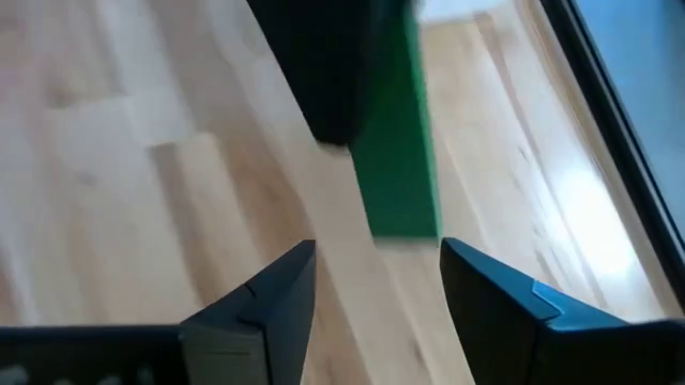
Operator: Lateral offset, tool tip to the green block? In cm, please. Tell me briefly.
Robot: Looks like 0.2 cm to the right.
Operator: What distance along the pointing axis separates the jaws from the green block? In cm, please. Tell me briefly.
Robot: Around 1.0 cm to go.
